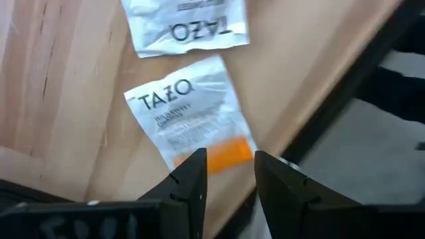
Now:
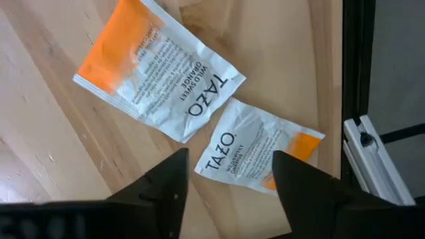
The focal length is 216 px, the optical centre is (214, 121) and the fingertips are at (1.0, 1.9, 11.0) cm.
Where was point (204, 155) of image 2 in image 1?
[147, 86]
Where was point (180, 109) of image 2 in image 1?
[168, 16]
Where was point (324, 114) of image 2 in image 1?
[271, 138]
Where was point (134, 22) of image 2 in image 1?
out of view
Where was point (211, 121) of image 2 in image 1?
[184, 58]
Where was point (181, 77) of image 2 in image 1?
out of view
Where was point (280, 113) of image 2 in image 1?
[243, 106]
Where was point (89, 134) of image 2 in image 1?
out of view
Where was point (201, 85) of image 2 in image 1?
[206, 14]
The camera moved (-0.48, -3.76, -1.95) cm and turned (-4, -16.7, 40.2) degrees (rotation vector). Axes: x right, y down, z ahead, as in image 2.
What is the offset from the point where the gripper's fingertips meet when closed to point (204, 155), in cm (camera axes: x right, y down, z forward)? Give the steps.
In image 1: (147, 86)
Lens distortion: small
With the camera's turn undone = (147, 86) rotated by (4, 16.7, -40.2) degrees = (196, 102)
Disparity in y = 102 - 155 = -53 px
Pixels from centre = 102 - 121 = -19 px
Depth = (focal length × move down - pixels from centre × move ahead) / disparity = (216 × (-3.76) - (-19) × (-1.95)) / (-53) = (-812.16 - 37.05) / (-53) = -849.21 / (-53) = 16.0 cm
Right of the camera = (x - centre x) × depth / focal length = (204 - 214) × 16.0 / 216 = -0.7 cm
Down from the camera = (y - centre y) × depth / focal length = (155 - 121) × 16.0 / 216 = 2.5 cm
Offset = (right, down, depth) - fingertips = (-0.7, 2.5, 16.0) - (1.0, 1.9, 11.0) = (-1.7, 0.6, 5.0) cm
Would the fingertips close on that exact spot? no
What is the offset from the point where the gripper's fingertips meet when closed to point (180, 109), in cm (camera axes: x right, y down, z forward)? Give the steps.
In image 1: (168, 16)
Lens distortion: small
With the camera's turn undone = (168, 16) rotated by (4, 16.7, -40.2) degrees = (167, 38)
Disparity in y = 38 - 109 = -71 px
Pixels from centre = 38 - 121 = -83 px
Depth = (focal length × move down - pixels from centre × move ahead) / disparity = (216 × (-3.76) - (-83) × (-1.95)) / (-71) = (-812.16 - 161.85) / (-71) = -974.01 / (-71) = 13.7 cm
Right of the camera = (x - centre x) × depth / focal length = (180 - 214) × 13.7 / 216 = -2.2 cm
Down from the camera = (y - centre y) × depth / focal length = (109 - 121) × 13.7 / 216 = -0.8 cm
Offset = (right, down, depth) - fingertips = (-2.2, -0.8, 13.7) - (1.0, 1.9, 11.0) = (-3.2, -2.7, 2.7) cm
Would the fingertips close on that exact spot? no
